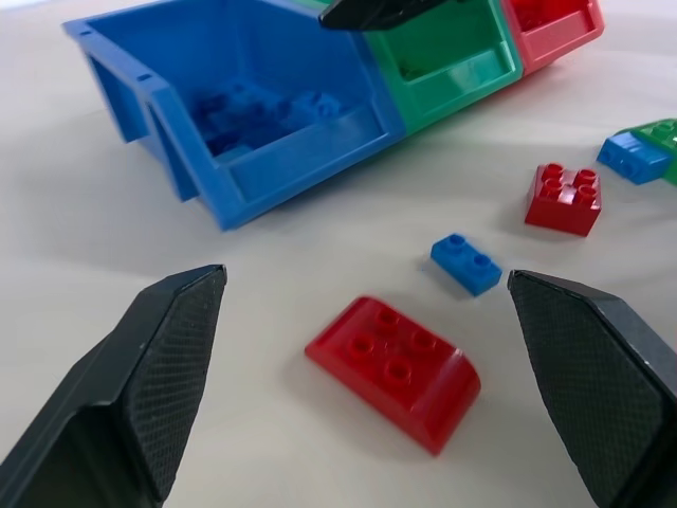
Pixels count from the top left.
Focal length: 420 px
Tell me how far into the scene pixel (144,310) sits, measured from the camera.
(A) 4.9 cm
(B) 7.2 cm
(B)
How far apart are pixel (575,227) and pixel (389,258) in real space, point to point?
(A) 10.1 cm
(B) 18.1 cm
(A)
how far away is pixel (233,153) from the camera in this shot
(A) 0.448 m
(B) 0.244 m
(B)
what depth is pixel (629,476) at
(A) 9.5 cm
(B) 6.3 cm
(B)
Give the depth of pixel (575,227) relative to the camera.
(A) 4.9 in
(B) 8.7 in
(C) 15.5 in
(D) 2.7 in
(B)
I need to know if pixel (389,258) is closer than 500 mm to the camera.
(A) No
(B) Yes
(B)
